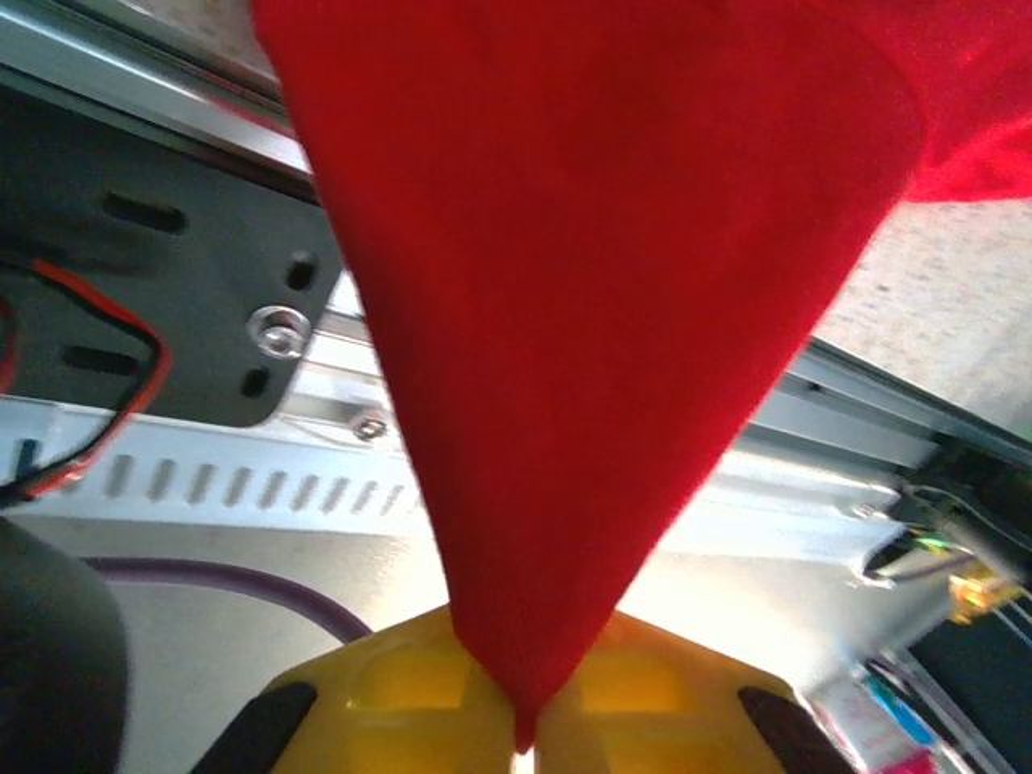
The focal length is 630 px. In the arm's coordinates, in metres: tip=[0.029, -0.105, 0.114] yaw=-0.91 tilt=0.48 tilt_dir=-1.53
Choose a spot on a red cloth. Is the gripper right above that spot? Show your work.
Red cloth: at (603, 205)
Spot straight below the gripper: (367, 259)
Error right in the picture ≈ 0.044 m
Error up in the picture ≈ 0.028 m
Picture right, in the arm's axes = (cos(yaw), sin(yaw)) = (cos(-0.91), sin(-0.91)) = (0.614, -0.790)
Picture up, in the arm's axes = (-sin(yaw), cos(yaw)) = (0.790, 0.614)
Move = error right * picture right + error up * picture up = 0.044 * (0.614, -0.790) + 0.028 * (0.790, 0.614) = (0.049, -0.018) m
Target = tip + move = (0.029, -0.105) + (0.049, -0.018) = (0.078, -0.123) m
Length of the move = sqrt(0.049^2 + (-0.018)^2) = 0.052 m
Lined up (within 0.02 m)? 0.052 >= 0.02, so no
